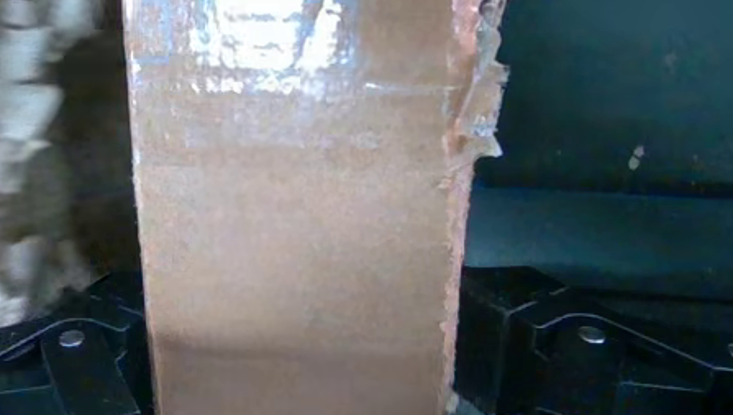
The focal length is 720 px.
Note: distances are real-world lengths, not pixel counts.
how far is it pixel (314, 217) to pixel (302, 150)
Answer: approx. 0.011 metres
Depth estimate for pixel (236, 355), please.
Answer: approx. 0.124 metres
How far back from the lens is pixel (314, 217)?
Answer: approx. 0.118 metres
I'd like the distance from the camera to pixel (302, 150).
Answer: approx. 0.115 metres
Give the depth of pixel (246, 117) relative to the camera.
Answer: approx. 0.114 metres
